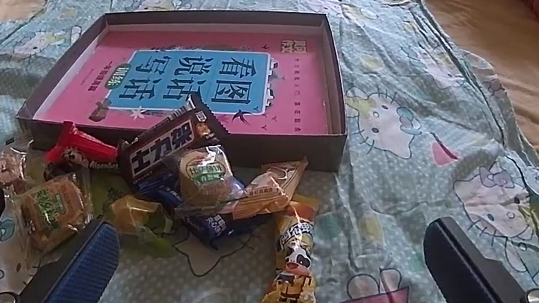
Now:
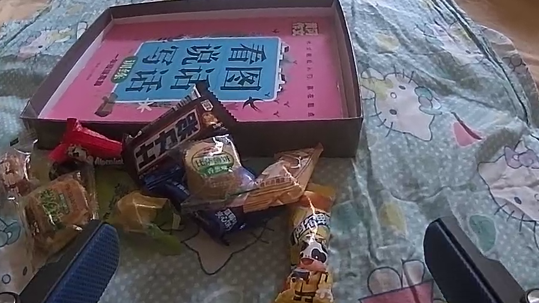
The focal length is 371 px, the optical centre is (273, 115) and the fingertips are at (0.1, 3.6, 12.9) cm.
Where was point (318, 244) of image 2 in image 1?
[302, 250]
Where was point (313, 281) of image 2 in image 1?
[298, 284]
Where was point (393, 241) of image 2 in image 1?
[371, 250]
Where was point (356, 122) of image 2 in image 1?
[340, 139]
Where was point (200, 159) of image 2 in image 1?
[194, 167]
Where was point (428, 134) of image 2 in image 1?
[407, 152]
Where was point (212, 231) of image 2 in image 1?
[201, 236]
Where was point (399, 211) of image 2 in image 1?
[378, 224]
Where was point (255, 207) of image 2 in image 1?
[243, 215]
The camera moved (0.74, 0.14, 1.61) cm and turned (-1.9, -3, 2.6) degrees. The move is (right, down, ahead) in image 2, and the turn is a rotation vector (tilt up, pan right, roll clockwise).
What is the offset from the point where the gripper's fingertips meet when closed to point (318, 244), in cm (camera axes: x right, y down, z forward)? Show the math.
Match in image 1: (302, 250)
Lens distortion: small
Without the rotation = (302, 250) rotated by (1.9, 3, -2.6) degrees = (327, 235)
Disparity in x = 327 - 318 = 9 px, too small to triangulate
Depth ~ 19.6 cm
Right of the camera ~ 2.5 cm
Down from the camera ~ 7.1 cm
Offset = (right, down, depth) - fingertips = (2.5, 7.1, 19.6) - (0.1, 3.6, 12.9) = (2.4, 3.5, 6.7) cm
Between the fingers? no
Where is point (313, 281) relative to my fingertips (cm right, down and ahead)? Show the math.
Match in image 1: (298, 284)
Lens distortion: too large to triangulate
Depth ~ 17.8 cm
Right of the camera ~ 2.1 cm
Down from the camera ~ 8.6 cm
Offset = (right, down, depth) - fingertips = (2.1, 8.6, 17.8) - (0.1, 3.6, 12.9) = (2.0, 5.0, 4.9) cm
Between the fingers? no
